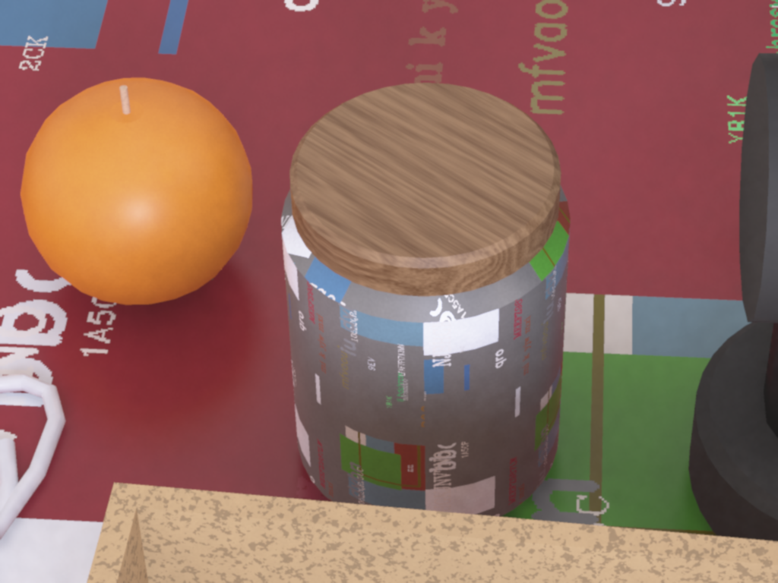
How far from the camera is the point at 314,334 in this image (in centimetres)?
64.8

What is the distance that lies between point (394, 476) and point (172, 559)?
0.120 metres

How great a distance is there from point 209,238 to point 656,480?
163mm

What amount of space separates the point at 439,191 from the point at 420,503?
10.5cm

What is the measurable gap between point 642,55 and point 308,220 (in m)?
0.268

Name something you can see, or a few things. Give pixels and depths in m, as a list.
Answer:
- jar (427, 300): 0.622 m

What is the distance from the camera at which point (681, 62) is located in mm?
851

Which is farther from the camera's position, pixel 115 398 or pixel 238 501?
pixel 115 398

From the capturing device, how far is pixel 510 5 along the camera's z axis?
87.7cm

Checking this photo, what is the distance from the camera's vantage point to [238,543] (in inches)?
21.99

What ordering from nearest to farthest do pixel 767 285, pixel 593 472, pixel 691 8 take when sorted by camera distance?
pixel 767 285, pixel 593 472, pixel 691 8

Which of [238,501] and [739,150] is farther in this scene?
[739,150]

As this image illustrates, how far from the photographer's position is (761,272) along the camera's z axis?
0.594 m

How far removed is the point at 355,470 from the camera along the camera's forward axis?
67.8 cm

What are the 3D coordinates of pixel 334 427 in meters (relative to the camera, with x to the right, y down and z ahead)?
(-0.016, 0.040, 0.670)

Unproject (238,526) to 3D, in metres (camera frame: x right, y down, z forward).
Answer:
(-0.037, 0.058, 0.554)

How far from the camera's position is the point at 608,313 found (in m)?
0.761

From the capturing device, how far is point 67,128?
731 millimetres
